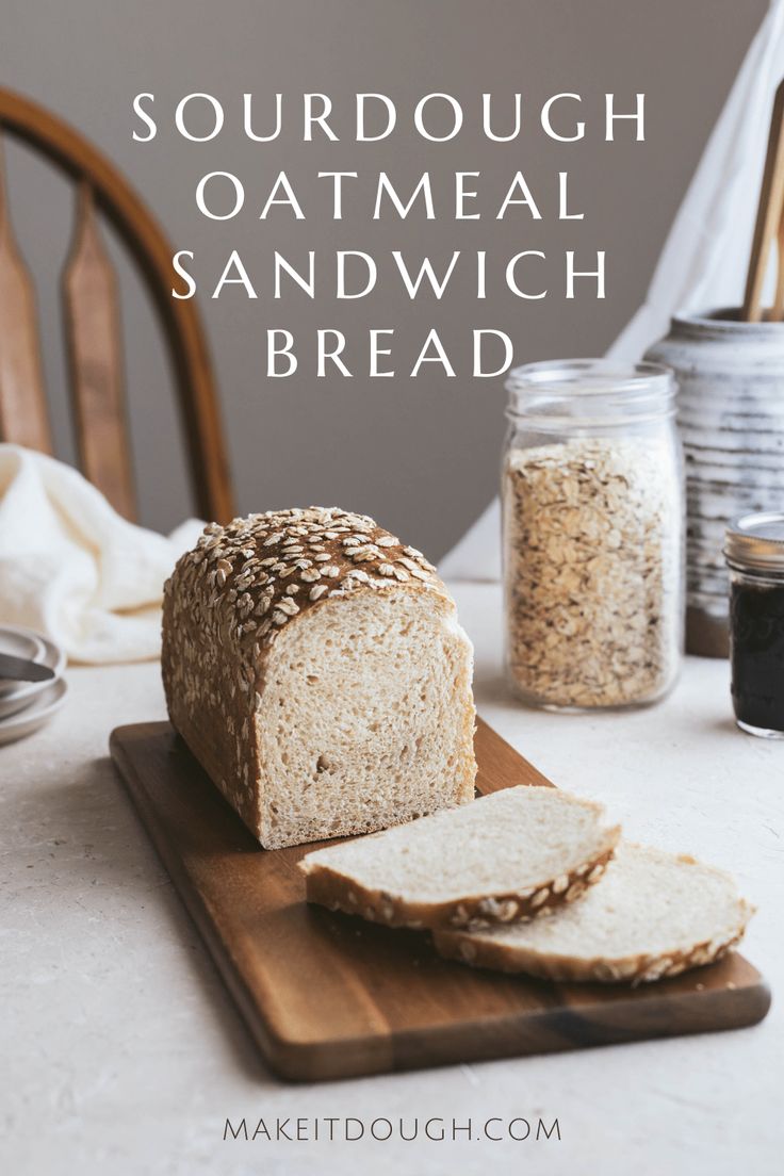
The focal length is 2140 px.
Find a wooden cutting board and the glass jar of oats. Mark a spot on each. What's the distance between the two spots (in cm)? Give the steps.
Wooden cutting board: at (374, 967), depth ≈ 79.1 cm
Glass jar of oats: at (592, 534), depth ≈ 105.3 cm
Difference across the image ≈ 19.7 cm
Depth difference = 105.3 - 79.1 = 26.2 cm
Distance = √(difference across the image² + depth difference²) = √(19.7² + 26.2²) = 32.8 cm
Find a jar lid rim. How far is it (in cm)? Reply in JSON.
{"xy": [590, 372], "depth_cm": 111.1}
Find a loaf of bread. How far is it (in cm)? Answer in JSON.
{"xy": [320, 674], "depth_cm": 90.0}
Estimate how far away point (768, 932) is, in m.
0.831
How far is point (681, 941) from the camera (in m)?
0.774
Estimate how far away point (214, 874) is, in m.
0.871
